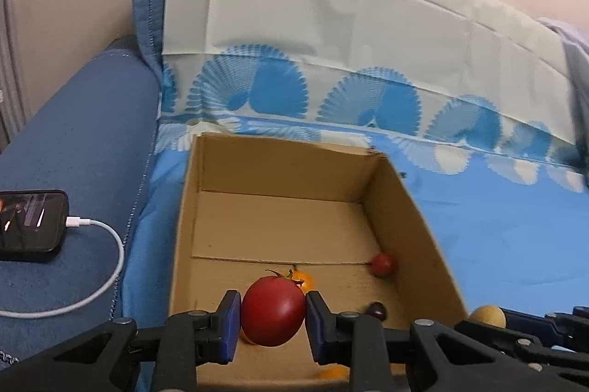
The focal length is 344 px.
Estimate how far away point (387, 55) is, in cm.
70.3
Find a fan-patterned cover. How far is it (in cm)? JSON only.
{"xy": [330, 60], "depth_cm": 69.5}
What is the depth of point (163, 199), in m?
0.541
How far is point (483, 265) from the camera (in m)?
0.534
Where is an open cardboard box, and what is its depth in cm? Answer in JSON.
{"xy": [210, 180], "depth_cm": 51.3}
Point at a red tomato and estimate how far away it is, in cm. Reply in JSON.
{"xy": [273, 313], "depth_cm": 14.0}
